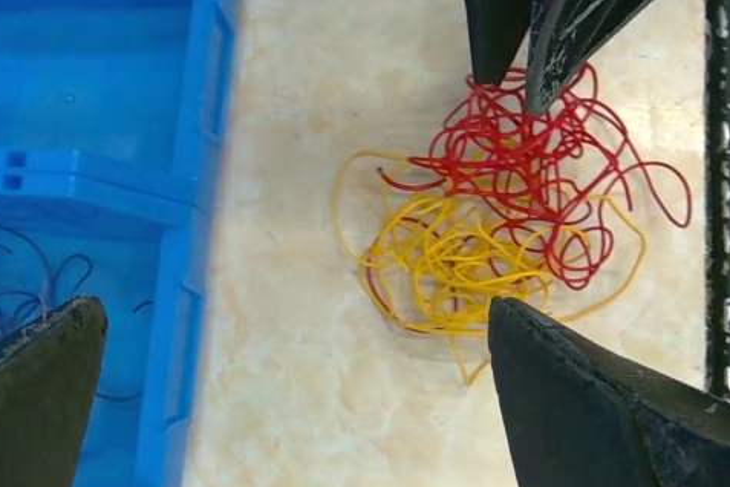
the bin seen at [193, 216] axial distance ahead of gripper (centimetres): 14.3
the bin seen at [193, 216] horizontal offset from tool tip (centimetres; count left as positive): 5.2
